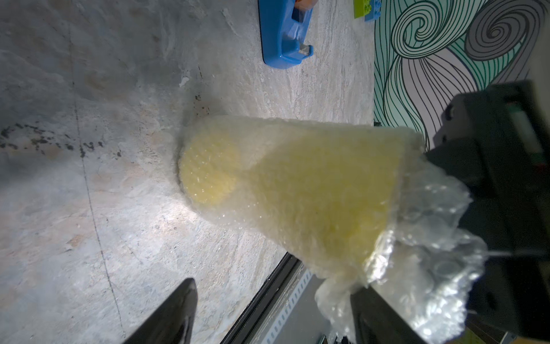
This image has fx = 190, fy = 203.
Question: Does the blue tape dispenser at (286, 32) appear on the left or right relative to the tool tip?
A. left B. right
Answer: B.

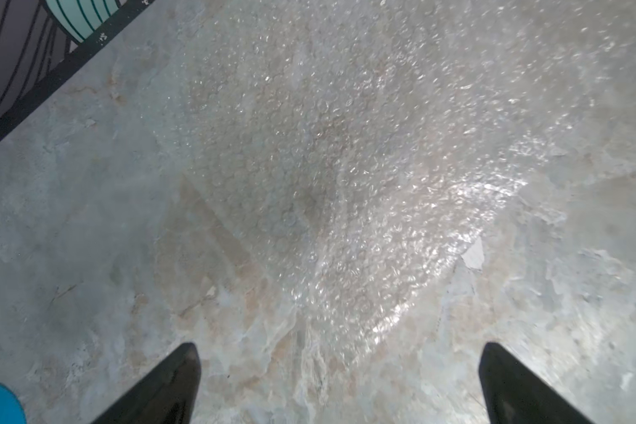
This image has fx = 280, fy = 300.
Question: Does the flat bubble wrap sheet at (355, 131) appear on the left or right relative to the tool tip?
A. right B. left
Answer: A.

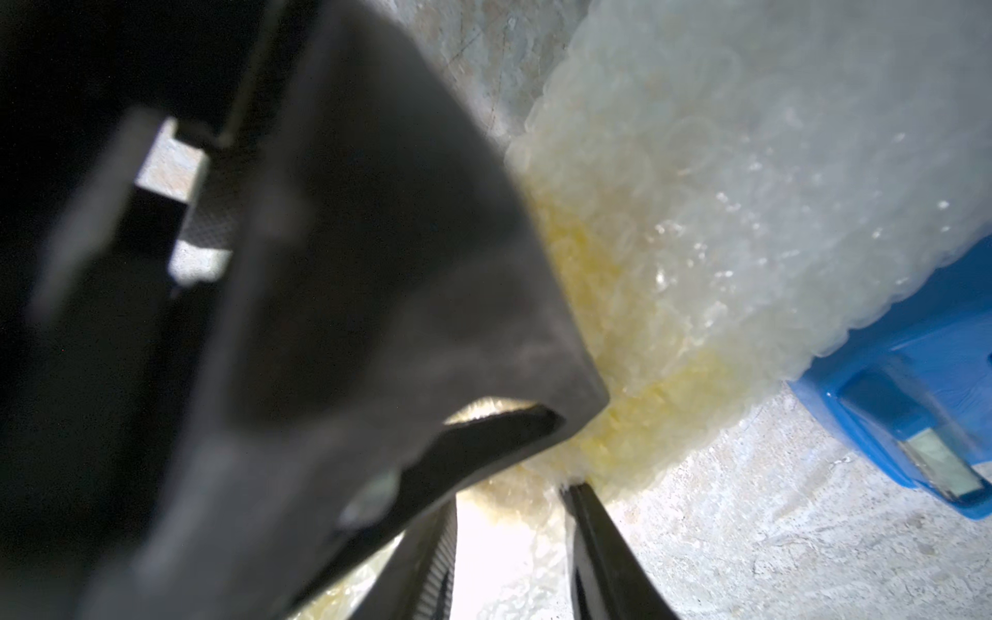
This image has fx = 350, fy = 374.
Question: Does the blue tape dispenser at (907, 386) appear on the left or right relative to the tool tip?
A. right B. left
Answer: A.

